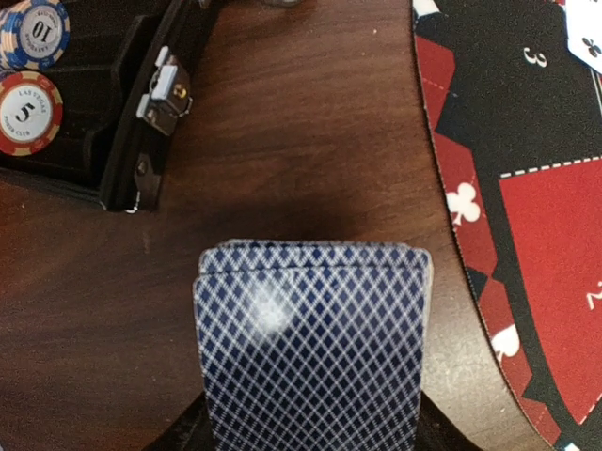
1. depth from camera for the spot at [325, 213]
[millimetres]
It's about 114 millimetres away.
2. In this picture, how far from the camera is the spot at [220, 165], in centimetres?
It's about 11.6 centimetres away.
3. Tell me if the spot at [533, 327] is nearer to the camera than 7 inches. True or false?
true
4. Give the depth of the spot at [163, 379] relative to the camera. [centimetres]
11.4 centimetres from the camera.
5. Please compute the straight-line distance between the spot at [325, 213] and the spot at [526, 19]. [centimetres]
The distance is about 14.8 centimetres.
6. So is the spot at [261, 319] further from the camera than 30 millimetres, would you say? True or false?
true
